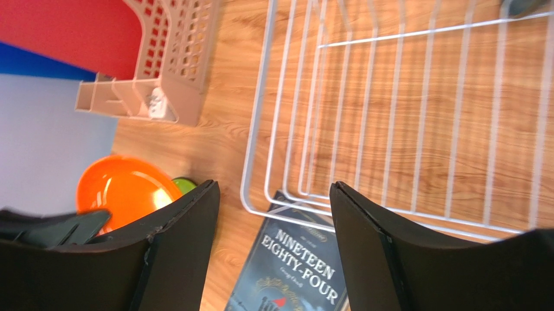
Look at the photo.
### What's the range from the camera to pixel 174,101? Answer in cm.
Approximately 47.7 cm.

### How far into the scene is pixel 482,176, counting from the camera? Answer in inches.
Approximately 10.6 in.

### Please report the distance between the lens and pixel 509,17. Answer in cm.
Approximately 27.2 cm.

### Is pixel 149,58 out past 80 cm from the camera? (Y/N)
N.

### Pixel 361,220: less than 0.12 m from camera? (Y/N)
Y.

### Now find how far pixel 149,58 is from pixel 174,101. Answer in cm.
Approximately 11.5 cm.

